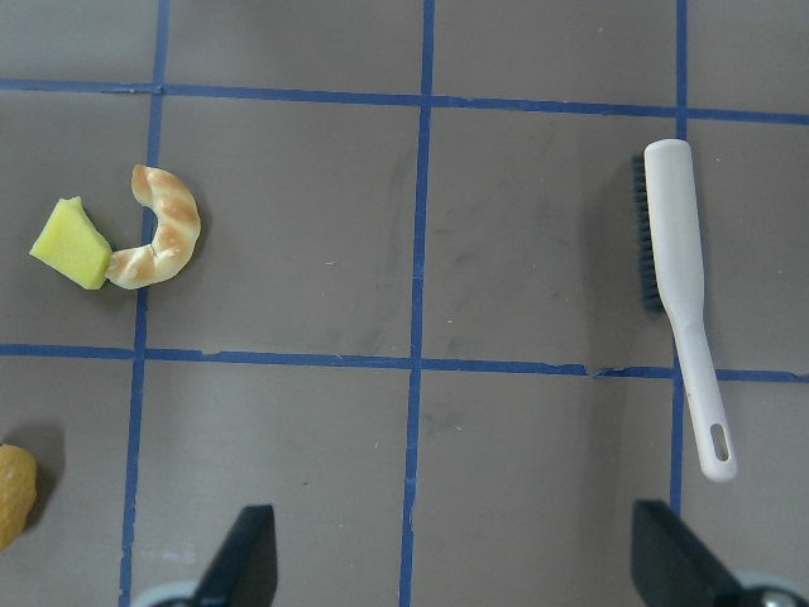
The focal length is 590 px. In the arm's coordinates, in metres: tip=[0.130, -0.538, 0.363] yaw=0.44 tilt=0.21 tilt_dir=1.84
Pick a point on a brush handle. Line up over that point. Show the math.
Brush handle: at (666, 158)
Where the gripper would land: (411, 413)
Offset right in the picture ≈ 0.214 m
Offset up in the picture ≈ 0.209 m
Picture right, in the arm's axes = (cos(yaw), sin(yaw)) = (cos(0.44), sin(0.44)) = (0.905, 0.426)
Picture up, in the arm's axes = (-sin(yaw), cos(yaw)) = (-0.426, 0.905)
Move = offset right × picture right + offset up × picture up = 0.214 × (0.905, 0.426) + 0.209 × (-0.426, 0.905) = (0.105, 0.280) m
Target = tip + move = (0.130, -0.538) + (0.105, 0.280) = (0.235, -0.258) m
Distance to move = √(0.105² + 0.280²) = 0.299 m
Lined up already (within 0.02 m)? 0.299 ≥ 0.02, so no
